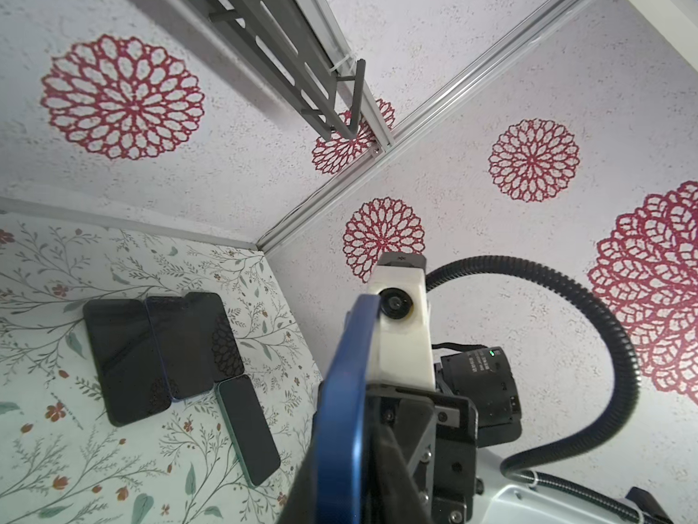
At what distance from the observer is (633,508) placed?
0.270 metres

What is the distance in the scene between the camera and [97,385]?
0.347m

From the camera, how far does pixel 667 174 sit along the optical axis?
1.808 feet

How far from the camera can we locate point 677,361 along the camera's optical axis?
0.543m

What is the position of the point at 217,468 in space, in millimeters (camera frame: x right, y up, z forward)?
(-167, -246, 403)

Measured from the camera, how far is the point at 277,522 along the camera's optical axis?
0.199 feet

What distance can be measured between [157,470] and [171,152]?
0.399 metres

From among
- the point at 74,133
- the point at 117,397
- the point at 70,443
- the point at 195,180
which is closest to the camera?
the point at 70,443

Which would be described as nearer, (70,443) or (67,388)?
(70,443)

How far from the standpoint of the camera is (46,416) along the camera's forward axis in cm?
30.0

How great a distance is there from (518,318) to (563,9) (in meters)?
0.581

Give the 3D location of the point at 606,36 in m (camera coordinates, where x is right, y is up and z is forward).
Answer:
(0.497, 0.406, 0.589)

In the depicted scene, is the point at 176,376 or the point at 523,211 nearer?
the point at 176,376

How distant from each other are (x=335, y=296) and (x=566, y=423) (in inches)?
21.79

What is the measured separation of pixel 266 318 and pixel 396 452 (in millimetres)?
624

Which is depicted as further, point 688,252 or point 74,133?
point 688,252

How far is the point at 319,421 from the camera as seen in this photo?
0.210 ft

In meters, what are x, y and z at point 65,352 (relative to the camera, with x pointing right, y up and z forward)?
(-0.298, -0.090, 0.340)

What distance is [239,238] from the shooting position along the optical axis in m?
0.781

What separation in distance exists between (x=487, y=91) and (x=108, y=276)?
29.80 inches

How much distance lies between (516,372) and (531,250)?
9.56 inches

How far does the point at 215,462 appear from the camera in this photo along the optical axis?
1.334 ft

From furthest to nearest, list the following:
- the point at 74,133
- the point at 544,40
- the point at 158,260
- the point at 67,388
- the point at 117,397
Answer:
1. the point at 544,40
2. the point at 158,260
3. the point at 74,133
4. the point at 117,397
5. the point at 67,388
